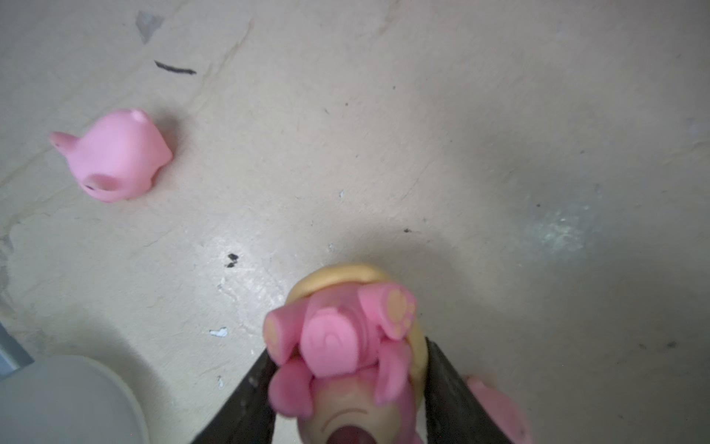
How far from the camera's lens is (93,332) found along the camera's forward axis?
5.42 inches

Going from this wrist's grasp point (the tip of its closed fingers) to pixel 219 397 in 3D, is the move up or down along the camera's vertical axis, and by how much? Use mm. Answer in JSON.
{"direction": "down", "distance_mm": 38}

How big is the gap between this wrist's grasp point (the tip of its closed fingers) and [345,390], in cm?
2.6

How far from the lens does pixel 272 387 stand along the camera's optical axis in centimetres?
6.9

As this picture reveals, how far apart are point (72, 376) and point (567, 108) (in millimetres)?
279

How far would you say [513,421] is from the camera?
0.352ft

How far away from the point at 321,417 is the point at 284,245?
0.080 m

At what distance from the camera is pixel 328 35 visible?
5.37 inches

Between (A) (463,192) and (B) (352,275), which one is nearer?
(B) (352,275)

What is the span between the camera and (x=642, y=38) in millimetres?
126

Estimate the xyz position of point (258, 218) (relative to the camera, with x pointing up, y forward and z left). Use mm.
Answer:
(0, 134, 50)

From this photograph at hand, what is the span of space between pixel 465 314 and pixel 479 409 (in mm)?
66

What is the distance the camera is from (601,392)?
0.120 meters

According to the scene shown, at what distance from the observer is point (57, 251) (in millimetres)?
141

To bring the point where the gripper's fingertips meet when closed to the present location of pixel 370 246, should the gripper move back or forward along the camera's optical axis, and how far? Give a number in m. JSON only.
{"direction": "forward", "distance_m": 0.036}

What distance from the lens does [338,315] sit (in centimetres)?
7.0

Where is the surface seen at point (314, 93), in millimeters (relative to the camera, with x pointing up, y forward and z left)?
(63, 136, 20)

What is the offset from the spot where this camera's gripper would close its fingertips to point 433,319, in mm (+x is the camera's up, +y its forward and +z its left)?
(3, 32, -43)

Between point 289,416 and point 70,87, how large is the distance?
206 mm

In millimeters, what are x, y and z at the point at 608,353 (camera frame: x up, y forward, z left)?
(-61, 121, -125)

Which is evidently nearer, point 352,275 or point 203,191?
point 352,275

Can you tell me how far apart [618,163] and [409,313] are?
13.5cm

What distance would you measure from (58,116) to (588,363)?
311 mm

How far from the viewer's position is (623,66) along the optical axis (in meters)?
0.126
